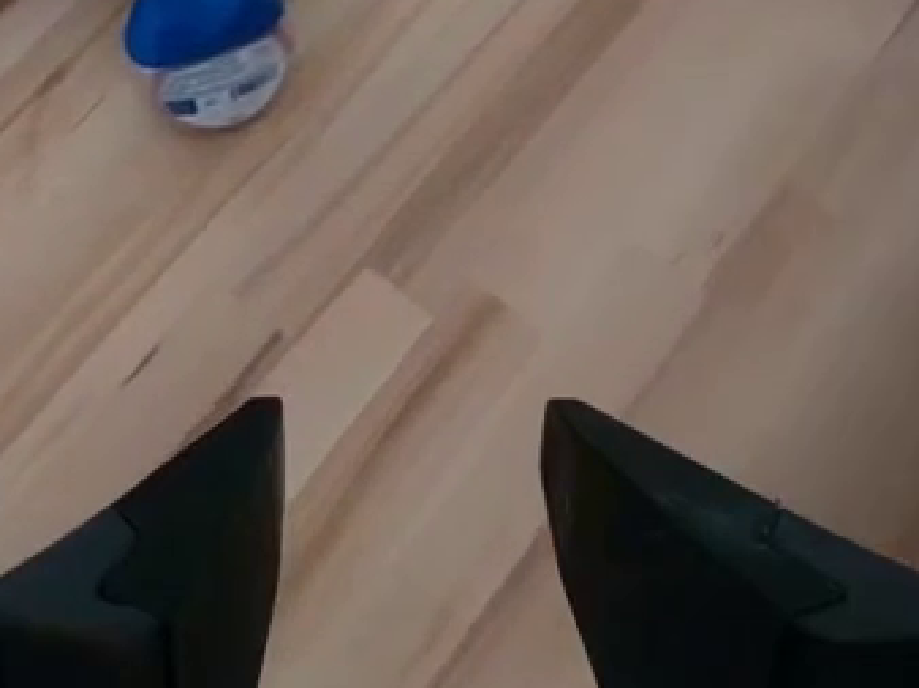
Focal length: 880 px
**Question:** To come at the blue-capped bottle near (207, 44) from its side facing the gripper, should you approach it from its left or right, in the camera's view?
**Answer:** right

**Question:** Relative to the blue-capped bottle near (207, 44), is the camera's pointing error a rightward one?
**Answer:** yes

